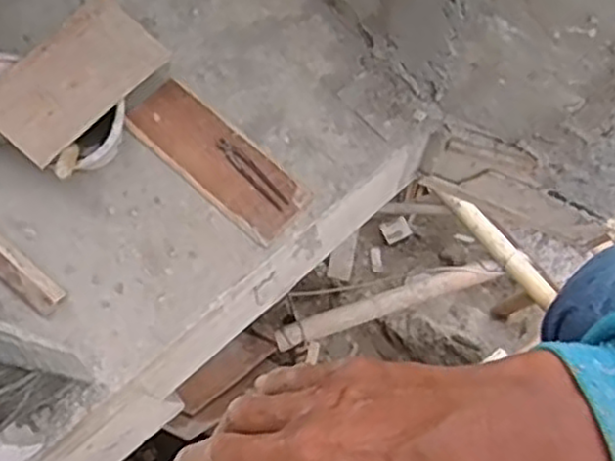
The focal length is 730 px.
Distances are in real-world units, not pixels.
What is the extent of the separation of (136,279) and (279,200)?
1.155 feet

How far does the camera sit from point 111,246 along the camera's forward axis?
1.601 m

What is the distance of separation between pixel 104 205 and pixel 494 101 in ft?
2.820

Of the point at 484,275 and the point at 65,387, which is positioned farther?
the point at 484,275

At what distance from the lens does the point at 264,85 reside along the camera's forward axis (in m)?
1.687

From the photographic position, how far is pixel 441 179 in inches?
73.11

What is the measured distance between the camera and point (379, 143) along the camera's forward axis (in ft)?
5.387

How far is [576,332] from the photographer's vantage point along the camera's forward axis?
0.359 meters

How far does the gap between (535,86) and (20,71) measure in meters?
1.030

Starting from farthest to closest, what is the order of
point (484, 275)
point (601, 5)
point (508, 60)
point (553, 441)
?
1. point (484, 275)
2. point (508, 60)
3. point (601, 5)
4. point (553, 441)

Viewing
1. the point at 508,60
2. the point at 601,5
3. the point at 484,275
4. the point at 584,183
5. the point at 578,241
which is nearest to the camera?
the point at 601,5

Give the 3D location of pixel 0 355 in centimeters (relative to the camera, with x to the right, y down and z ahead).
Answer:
(-46.7, 19.0, 112.3)

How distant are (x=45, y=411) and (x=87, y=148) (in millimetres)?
539

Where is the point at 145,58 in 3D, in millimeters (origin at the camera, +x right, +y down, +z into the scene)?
(-333, -355, 1510)

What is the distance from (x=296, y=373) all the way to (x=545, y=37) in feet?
3.454

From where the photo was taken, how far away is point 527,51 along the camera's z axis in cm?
126.8

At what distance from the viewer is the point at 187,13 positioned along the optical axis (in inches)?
68.50

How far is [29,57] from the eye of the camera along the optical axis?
5.040ft

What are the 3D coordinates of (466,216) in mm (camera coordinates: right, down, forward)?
(543, -48, 2493)

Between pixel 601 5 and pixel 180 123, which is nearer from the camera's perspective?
pixel 601 5

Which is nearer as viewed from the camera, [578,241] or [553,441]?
[553,441]

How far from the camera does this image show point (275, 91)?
66.22 inches

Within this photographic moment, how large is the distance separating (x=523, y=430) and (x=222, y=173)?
141.7 cm
